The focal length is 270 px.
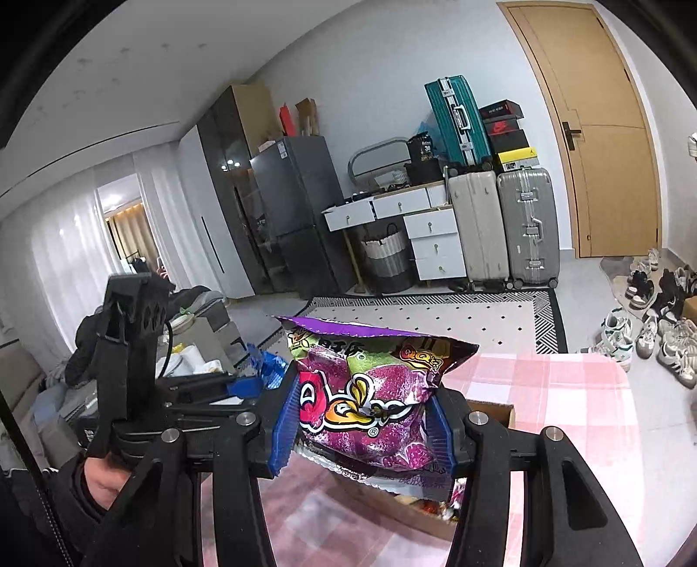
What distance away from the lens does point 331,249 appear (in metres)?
2.710

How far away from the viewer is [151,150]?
8.800 ft

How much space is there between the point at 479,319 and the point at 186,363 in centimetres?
189.8

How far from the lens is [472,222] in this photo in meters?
2.104

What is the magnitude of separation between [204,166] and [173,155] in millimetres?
922

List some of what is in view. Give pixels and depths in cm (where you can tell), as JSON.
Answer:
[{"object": "blue packet", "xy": [265, 364]}, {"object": "purple snack bag", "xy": [370, 393], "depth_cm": 10.2}]

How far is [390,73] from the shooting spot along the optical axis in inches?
79.02

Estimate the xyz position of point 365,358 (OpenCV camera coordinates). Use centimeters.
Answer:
(0.3, 2.4, 10.9)

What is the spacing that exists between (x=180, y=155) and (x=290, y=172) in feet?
7.726

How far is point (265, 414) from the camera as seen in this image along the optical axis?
83mm

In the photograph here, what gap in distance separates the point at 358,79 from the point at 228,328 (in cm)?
285.6

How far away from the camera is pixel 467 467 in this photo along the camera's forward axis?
0.065 m

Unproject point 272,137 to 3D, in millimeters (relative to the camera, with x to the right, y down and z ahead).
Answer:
(-960, -1814, 2483)

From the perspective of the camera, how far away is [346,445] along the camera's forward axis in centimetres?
9.8

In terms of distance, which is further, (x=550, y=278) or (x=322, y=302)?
(x=322, y=302)

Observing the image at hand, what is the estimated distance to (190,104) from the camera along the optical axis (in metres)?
2.212

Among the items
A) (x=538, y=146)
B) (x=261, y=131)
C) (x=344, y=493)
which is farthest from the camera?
(x=261, y=131)

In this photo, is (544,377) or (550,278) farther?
(550,278)
